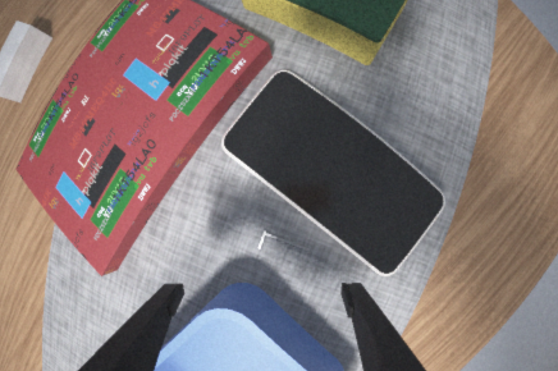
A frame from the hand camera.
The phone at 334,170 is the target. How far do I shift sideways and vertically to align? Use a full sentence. Move 0.042 metres to the right and 0.043 metres up to align with the phone at 334,170.
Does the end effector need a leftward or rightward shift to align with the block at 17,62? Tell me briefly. I'd say left.
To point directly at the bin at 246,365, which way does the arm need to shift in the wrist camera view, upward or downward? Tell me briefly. Shift down.
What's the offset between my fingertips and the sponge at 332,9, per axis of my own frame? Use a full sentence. Head 0.039 metres to the right, 0.141 metres up and 0.060 metres forward.
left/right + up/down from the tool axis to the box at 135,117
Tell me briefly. That's 0.087 metres to the left and 0.080 metres up.
